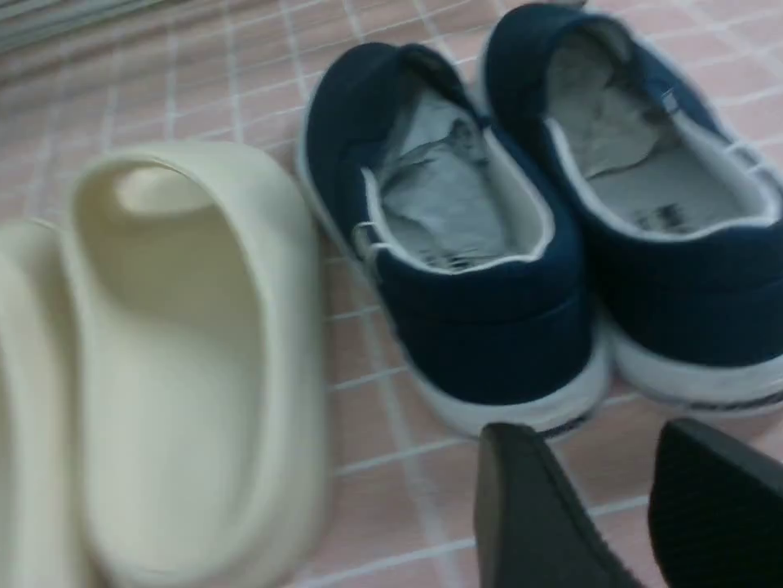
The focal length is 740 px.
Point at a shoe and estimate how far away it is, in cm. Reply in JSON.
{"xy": [429, 194], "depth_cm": 32.2}
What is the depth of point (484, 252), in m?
0.292
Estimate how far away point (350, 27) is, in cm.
54.4
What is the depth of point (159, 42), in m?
0.630
